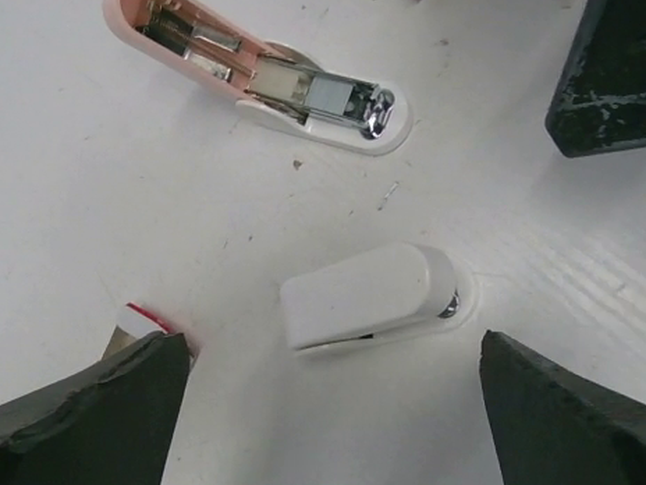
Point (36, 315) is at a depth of 26.6 centimeters.
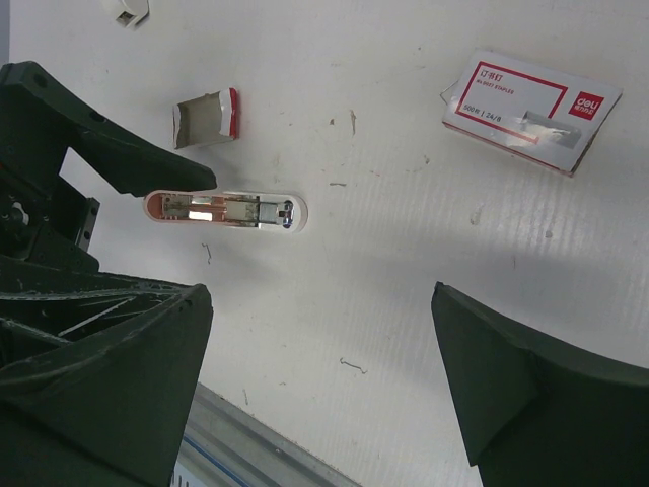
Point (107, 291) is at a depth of 20.6 centimeters.
